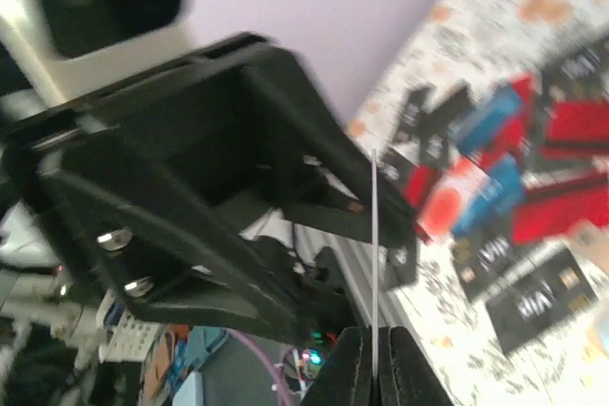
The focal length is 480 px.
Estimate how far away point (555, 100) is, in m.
0.439
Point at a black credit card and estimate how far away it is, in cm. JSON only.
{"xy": [414, 104], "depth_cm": 62.7}
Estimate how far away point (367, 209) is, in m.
0.147
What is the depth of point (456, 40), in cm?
61.6
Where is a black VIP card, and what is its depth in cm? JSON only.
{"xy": [551, 294], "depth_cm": 35.8}
